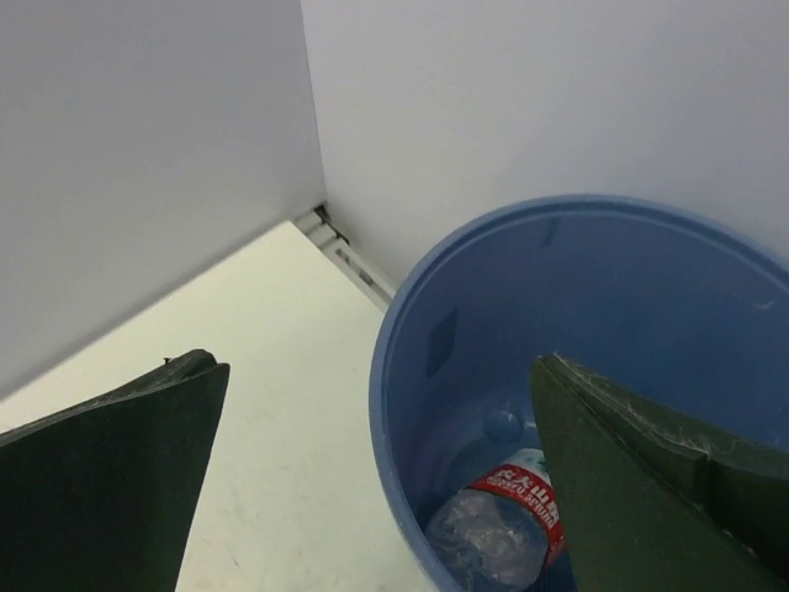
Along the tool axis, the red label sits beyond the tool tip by 1.9 in.
